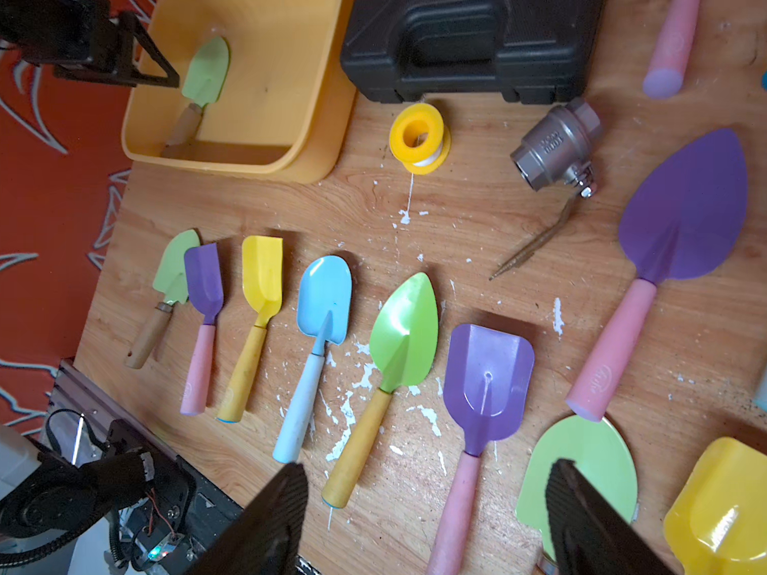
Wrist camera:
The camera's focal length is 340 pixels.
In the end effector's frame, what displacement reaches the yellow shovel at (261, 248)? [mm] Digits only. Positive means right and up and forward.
(-205, -58, 324)
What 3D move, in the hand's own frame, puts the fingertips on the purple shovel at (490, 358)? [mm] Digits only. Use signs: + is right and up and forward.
(51, -92, 171)
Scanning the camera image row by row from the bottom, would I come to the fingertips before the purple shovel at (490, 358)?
yes
